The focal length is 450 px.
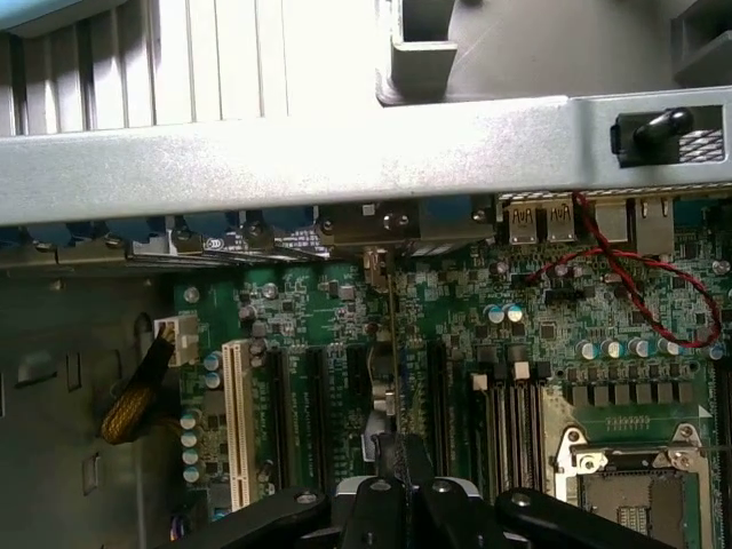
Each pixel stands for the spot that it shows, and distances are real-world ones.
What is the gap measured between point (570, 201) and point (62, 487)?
0.233m

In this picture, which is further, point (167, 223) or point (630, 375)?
point (630, 375)

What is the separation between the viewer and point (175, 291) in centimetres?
23.9

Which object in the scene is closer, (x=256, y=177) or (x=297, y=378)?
(x=256, y=177)

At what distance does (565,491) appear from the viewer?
22.9 cm

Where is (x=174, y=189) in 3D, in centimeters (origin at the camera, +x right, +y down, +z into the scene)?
(-3.6, -1.7, 8.4)

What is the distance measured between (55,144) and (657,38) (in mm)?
285

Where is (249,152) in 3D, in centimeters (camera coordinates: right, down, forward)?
(-2.1, -2.3, 8.3)

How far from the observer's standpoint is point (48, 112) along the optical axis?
0.843 feet

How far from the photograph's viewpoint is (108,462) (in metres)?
0.189

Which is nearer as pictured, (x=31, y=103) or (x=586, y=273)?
(x=586, y=273)

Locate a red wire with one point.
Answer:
(652, 286)

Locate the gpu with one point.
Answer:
(395, 342)

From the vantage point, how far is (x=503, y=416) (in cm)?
22.4

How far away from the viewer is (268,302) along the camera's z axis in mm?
237

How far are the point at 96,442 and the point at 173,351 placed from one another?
46 millimetres

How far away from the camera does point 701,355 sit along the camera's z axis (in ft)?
0.741

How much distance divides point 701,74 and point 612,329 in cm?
14.0

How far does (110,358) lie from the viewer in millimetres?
196
